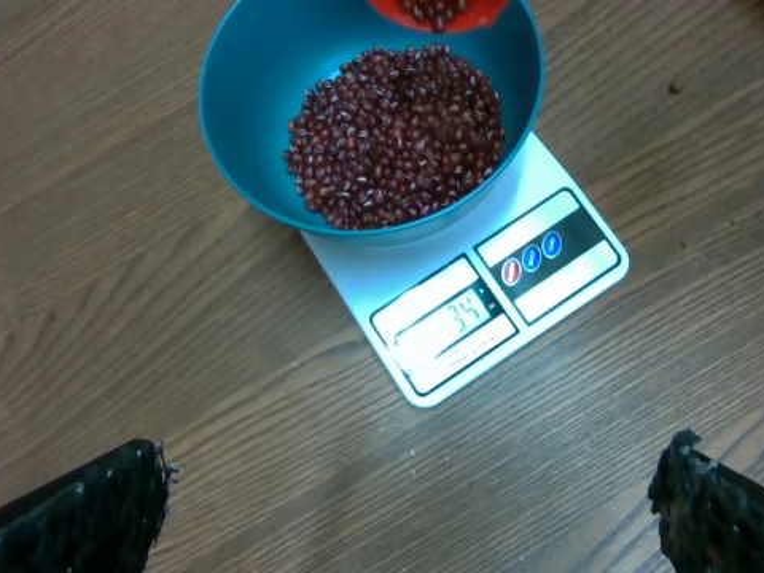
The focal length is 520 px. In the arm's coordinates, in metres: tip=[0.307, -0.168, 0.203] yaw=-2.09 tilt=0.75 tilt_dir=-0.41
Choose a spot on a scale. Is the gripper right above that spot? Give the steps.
Scale: at (454, 325)
Going straight down, the gripper lands at: (451, 452)
Error right in the picture ~ 0.003 m
Error up in the picture ~ 0.070 m
Picture right, in the arm's axes = (cos(yaw), sin(yaw)) = (cos(-2.09), sin(-2.09)) = (-0.496, -0.868)
Picture up, in the arm's axes = (-sin(yaw), cos(yaw)) = (0.868, -0.496)
Move = error right * picture right + error up * picture up = 0.003 * (-0.496, -0.868) + 0.070 * (0.868, -0.496) = (0.059, -0.037) m
New position = tip + move = (0.307, -0.168) + (0.059, -0.037) = (0.366, -0.205) m
Distance to move = sqrt(0.059**2 + (-0.037)**2) = 0.070 m
Lined up (within 0.02 m)? 0.070 >= 0.02, so no
